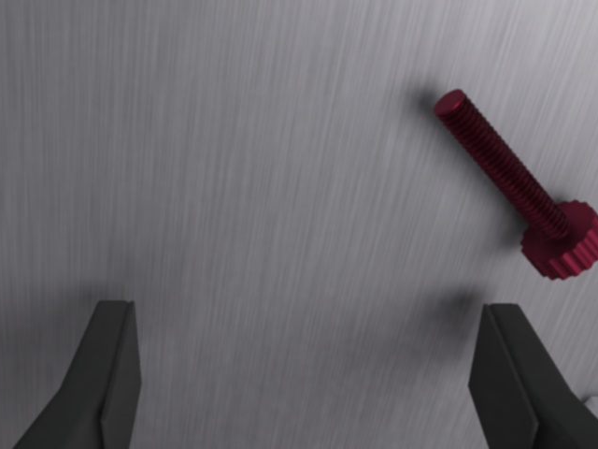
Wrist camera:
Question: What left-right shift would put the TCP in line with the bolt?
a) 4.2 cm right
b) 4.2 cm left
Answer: a

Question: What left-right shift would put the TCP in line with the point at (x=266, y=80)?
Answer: 0.8 cm left

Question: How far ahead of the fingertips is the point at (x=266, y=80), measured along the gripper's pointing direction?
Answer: 0.7 cm

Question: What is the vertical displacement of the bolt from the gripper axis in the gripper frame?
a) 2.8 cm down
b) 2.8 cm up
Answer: b

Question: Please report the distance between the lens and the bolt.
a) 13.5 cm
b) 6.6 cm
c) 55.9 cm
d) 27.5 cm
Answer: a

